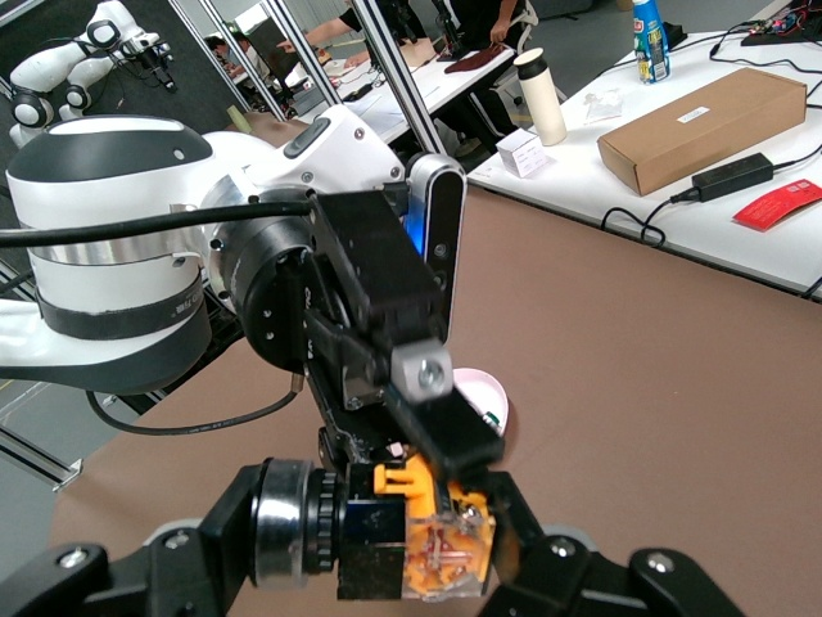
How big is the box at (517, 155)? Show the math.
Actual size: about 9.5 cm
Edges: (503, 163), (540, 144)
Size in pixels = sqrt((540 - 503)^2 + (163 - 144)^2) = 42 px
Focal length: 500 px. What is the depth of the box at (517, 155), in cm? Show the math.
Distance = focal length * actual size / size in pixels = 500 * 9.5 / 42 = 113.1 cm
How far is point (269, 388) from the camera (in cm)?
100.8
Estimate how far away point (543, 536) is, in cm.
11.4
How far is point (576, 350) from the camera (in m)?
0.722
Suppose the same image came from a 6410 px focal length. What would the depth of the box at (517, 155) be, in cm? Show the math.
Distance = focal length * actual size / size in pixels = 6410 * 9.5 / 42 = 1449.9 cm
